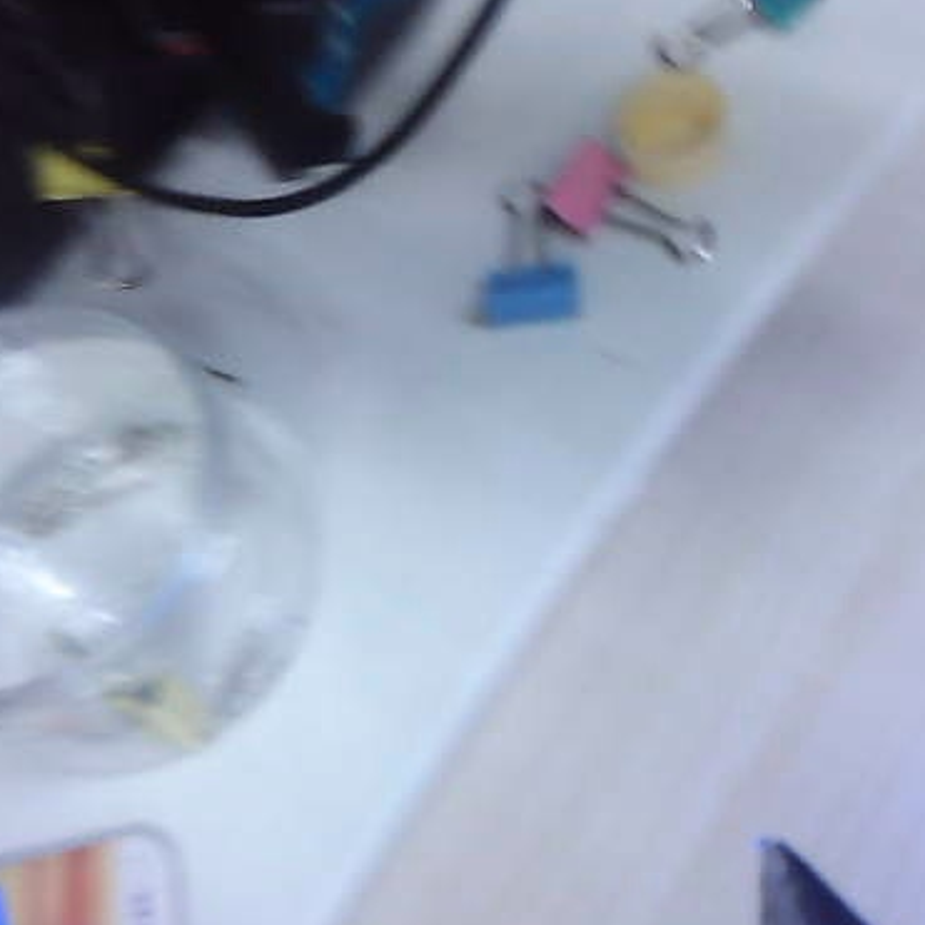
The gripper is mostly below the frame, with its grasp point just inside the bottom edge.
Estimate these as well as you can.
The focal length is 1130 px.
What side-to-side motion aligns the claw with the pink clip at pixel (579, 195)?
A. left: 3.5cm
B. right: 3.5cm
B.
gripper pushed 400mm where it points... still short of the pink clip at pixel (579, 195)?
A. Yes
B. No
B.
